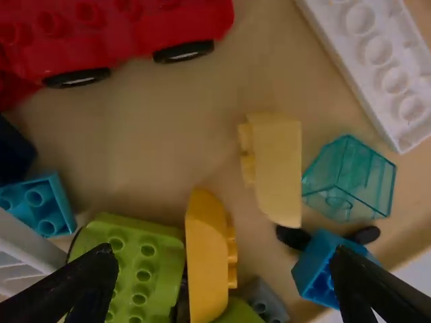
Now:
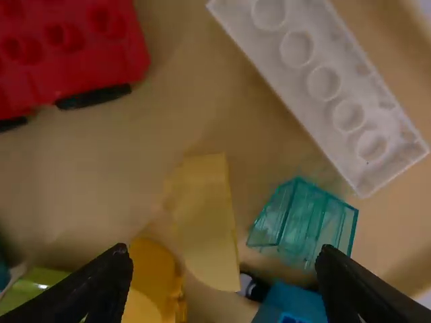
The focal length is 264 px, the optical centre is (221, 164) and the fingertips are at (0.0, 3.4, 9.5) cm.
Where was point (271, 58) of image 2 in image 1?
[337, 27]
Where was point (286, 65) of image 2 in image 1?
[349, 33]
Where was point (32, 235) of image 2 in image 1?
[97, 184]
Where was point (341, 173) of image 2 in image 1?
[385, 130]
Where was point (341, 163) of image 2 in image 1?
[386, 122]
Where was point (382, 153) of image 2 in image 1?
[420, 115]
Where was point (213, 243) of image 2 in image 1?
[283, 181]
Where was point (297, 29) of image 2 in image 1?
[362, 4]
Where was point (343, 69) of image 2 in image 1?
[395, 41]
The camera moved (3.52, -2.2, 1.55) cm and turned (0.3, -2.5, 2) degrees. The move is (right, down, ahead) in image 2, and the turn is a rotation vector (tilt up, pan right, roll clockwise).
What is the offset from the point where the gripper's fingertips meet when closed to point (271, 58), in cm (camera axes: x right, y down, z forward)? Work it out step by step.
Match in image 1: (337, 27)
Lens distortion: small
Corrected for the turn = (337, 27) rotated by (-0.3, 2.5, -2) degrees = (346, 22)
Disparity in x = 346 - 271 = 75 px
Pixels from centre = 346 - 221 = 125 px
Depth = (focal length * move right - pixels from centre * move ahead) / disparity = (264 * 3.52 - 125 * 1.55) / 75 = (929.28 - 193.75) / 75 = 735.53 / 75 = 9.8 cm
Right of the camera = (x - centre x) * depth / focal length = (271 - 221) * 9.8 / 264 = 1.9 cm
Down from the camera = (y - centre y) * depth / focal length = (58 - 164) * 9.8 / 264 = -3.9 cm
Offset = (right, down, depth) - fingertips = (1.9, -3.9, 9.8) - (0.0, 3.4, 9.5) = (1.9, -7.3, 0.3) cm
Between the fingers? no
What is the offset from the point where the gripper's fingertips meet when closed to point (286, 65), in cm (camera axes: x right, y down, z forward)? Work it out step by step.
Match in image 1: (349, 33)
Lens distortion: small
Corrected for the turn = (349, 33) rotated by (-0.3, 2.5, -2) degrees = (358, 27)
Disparity in x = 358 - 286 = 72 px
Pixels from centre = 358 - 221 = 137 px
Depth = (focal length * move right - pixels from centre * move ahead) / disparity = (264 * 3.52 - 137 * 1.55) / 72 = (929.28 - 212.35) / 72 = 716.93 / 72 = 10.0 cm
Right of the camera = (x - centre x) * depth / focal length = (286 - 221) * 10.0 / 264 = 2.5 cm
Down from the camera = (y - centre y) * depth / focal length = (65 - 164) * 10.0 / 264 = -3.8 cm
Offset = (right, down, depth) - fingertips = (2.5, -3.8, 10.0) - (0.0, 3.4, 9.5) = (2.5, -7.2, 0.5) cm
Between the fingers? no
